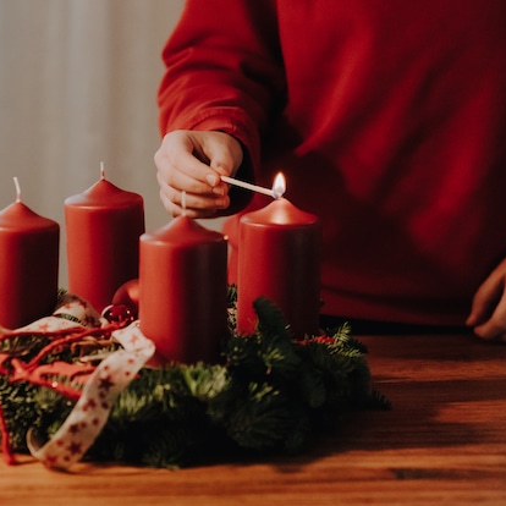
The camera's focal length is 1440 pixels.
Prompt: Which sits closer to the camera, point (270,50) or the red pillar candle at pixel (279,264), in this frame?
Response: the red pillar candle at pixel (279,264)

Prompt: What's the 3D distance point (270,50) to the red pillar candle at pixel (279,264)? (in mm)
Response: 452 mm

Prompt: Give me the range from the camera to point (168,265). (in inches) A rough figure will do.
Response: 44 in

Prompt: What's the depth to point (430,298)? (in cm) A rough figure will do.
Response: 149 cm

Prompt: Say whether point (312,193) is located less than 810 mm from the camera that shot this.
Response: no

